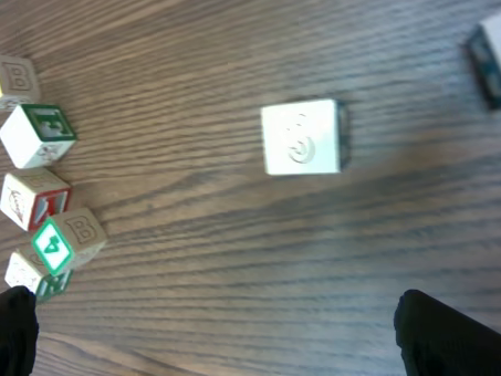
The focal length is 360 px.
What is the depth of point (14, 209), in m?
0.237
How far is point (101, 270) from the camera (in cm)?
25.2
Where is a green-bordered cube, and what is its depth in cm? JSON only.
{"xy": [37, 134], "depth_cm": 21.9}
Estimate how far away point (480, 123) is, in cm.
14.1
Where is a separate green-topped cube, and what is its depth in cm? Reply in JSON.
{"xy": [69, 239], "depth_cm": 22.1}
